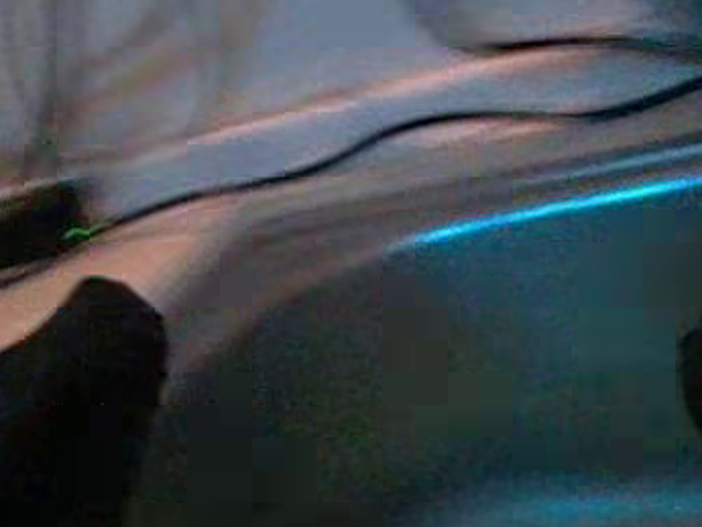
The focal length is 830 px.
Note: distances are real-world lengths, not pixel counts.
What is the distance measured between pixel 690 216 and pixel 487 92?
134 millimetres

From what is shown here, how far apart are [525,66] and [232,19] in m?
0.158

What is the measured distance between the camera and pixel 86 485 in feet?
0.250

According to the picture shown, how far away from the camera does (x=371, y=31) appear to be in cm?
42.1

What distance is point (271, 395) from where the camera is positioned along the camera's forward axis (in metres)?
0.337

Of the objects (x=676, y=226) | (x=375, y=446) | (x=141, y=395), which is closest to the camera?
(x=141, y=395)

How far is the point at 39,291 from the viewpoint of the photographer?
1.480 ft

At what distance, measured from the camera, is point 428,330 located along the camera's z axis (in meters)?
0.358

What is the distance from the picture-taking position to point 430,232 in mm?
354

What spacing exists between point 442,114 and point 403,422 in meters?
0.162

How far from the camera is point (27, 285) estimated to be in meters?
0.468

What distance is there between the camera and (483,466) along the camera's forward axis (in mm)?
373

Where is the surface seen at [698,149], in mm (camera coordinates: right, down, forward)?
(142, -46, 326)

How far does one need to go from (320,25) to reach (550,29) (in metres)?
0.120

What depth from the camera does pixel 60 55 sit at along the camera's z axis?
47.6 cm

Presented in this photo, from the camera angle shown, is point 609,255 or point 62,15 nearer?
point 609,255

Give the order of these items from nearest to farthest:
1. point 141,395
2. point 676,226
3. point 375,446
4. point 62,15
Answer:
1. point 141,395
2. point 676,226
3. point 375,446
4. point 62,15

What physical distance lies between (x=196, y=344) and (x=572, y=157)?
181 mm

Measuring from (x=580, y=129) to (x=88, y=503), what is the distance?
343 millimetres

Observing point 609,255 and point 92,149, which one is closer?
point 609,255

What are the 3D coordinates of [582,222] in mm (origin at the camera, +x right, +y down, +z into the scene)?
(95, -17, 329)

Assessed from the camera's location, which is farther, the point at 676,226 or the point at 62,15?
the point at 62,15

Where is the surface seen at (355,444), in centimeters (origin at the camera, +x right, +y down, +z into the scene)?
(0.2, 8.0, 35.9)
